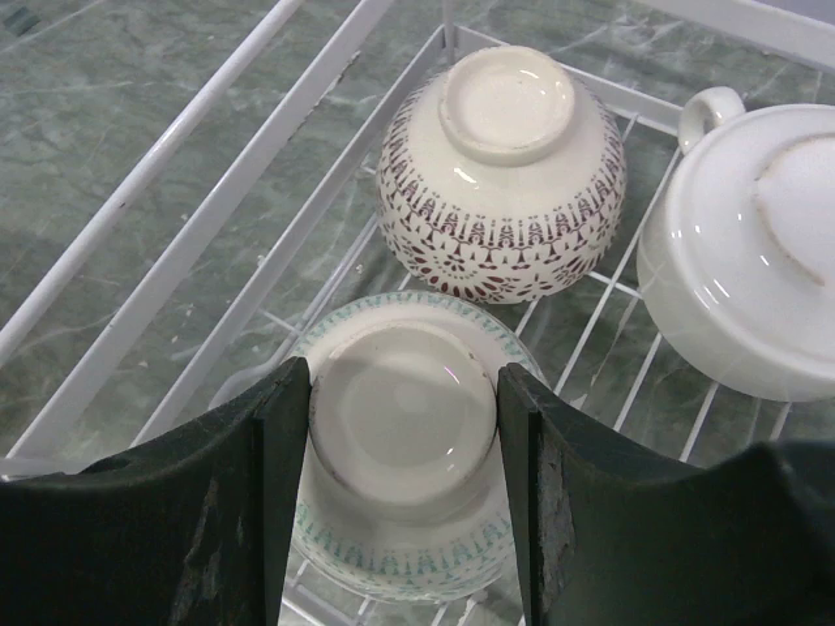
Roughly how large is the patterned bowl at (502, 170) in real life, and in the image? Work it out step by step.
True size ≈ 9.7 cm
Edges: (501, 47), (501, 301)
Size in the image = 301 − 47 = 254 px
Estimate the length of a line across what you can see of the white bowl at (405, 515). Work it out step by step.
True size ≈ 9.4 cm
Edges: (416, 600), (418, 292)
Size in the image = √((418 − 416)² + (600 − 292)²) = 308 px
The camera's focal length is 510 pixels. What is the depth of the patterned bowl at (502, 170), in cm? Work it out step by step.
Distance = focal length × true size / size in the image = 510 × 9.7 / 254 = 19.5 cm
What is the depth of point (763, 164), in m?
0.175
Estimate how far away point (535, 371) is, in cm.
17.0
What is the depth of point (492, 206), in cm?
18.9
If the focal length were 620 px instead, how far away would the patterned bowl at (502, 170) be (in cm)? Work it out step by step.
Distance = focal length × true size / size in the image = 620 × 9.7 / 254 = 23.7 cm
